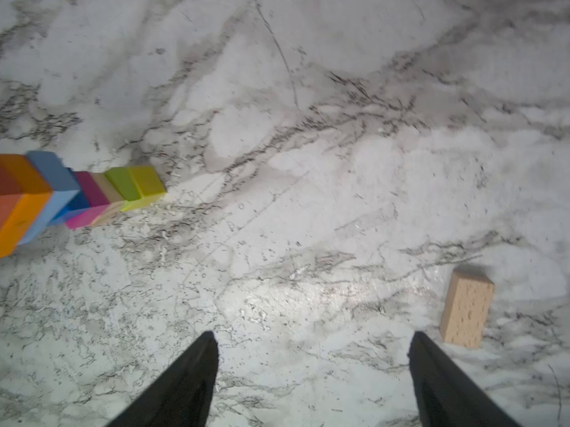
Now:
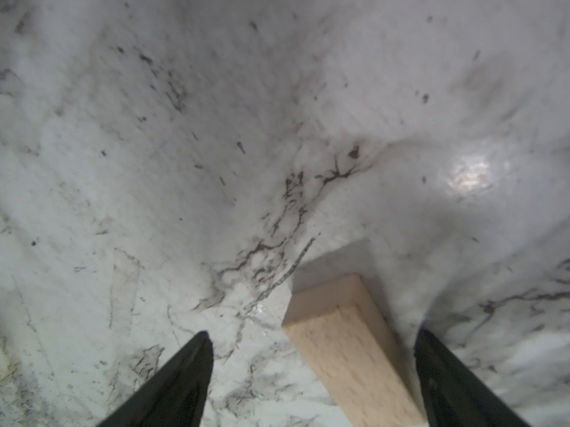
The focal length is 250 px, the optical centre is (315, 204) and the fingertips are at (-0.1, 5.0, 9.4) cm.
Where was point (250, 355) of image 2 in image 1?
[402, 286]
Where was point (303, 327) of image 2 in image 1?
[469, 282]
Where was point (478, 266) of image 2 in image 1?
[525, 298]
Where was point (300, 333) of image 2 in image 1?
[466, 284]
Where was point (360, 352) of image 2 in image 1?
[480, 304]
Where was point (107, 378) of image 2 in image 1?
[287, 253]
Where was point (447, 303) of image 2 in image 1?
[507, 307]
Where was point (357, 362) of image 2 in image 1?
[476, 308]
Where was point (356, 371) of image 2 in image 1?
[472, 311]
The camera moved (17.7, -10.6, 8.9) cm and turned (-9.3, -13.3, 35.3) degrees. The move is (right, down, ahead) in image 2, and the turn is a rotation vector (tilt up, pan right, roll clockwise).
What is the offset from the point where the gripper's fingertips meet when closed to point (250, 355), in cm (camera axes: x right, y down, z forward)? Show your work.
In image 1: (402, 286)
Lens distortion: small
With the camera's turn undone = (402, 286) rotated by (9.3, 13.3, -35.3) degrees = (492, 163)
Disparity in x = 492 − 250 = 242 px
Pixels from centre = 492 − 315 = 177 px
Depth = (focal length × move right − pixels from centre × move ahead) ÷ disparity = (250 × 17.7 − 177 × 8.9) ÷ 242 = (4425 − 1575.3) ÷ 242 = 2849.7 ÷ 242 = 11.8 cm
Right of the camera ≈ -3.0 cm
Down from the camera ≈ 6.7 cm
Offset = (right, down, depth) − fingertips = (-3.0, 6.7, 11.8) − (-0.1, 5.0, 9.4) = (-2.9, 1.7, 2.4) cm
Between the fingers? no
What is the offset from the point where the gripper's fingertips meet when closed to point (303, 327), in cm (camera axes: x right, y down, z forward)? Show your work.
In image 1: (469, 282)
Lens distortion: small
With the camera's turn undone = (469, 282) rotated by (9.3, 13.3, -35.3) degrees = (569, 111)
Disparity in x = 569 − 303 = 266 px
Pixels from centre = 569 − 315 = 254 px
Depth = (focal length × move right − pixels from centre × move ahead) ÷ disparity = (250 × 17.7 − 254 × 8.9) ÷ 266 = (4425 − 2260.6) ÷ 266 = 2164.4 ÷ 266 = 8.1 cm
Right of the camera ≈ -0.4 cm
Down from the camera ≈ 3.7 cm
Offset = (right, down, depth) − fingertips = (-0.4, 3.7, 8.1) − (-0.1, 5.0, 9.4) = (-0.3, -1.3, -1.3) cm
Between the fingers? maybe
